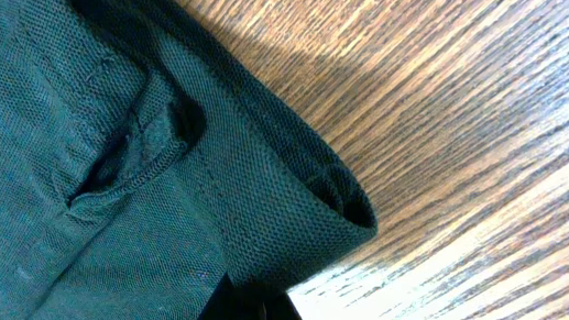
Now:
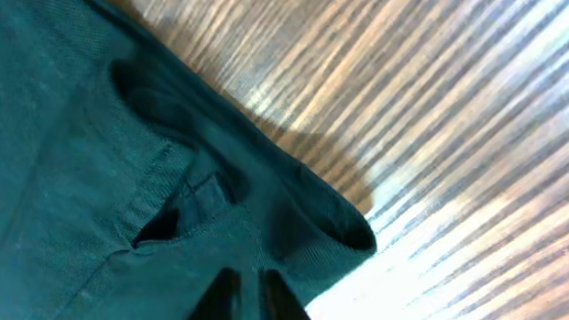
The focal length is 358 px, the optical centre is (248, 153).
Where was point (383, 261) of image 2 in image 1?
out of view
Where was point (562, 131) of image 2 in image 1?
out of view
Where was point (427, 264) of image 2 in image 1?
out of view
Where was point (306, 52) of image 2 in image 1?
[433, 205]
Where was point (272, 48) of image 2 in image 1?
[391, 193]
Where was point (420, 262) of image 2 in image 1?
out of view
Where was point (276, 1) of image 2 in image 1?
[407, 144]
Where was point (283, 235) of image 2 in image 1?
moved
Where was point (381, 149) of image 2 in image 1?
out of view
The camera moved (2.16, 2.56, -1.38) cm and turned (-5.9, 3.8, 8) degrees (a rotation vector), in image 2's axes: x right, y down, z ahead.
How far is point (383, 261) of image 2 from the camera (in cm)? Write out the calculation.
In image 1: out of view, so can't triangulate
Estimated depth ≈ 11.9 cm
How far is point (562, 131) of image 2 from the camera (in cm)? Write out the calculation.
In image 1: out of view, so can't triangulate
Estimated depth ≈ 9.1 cm
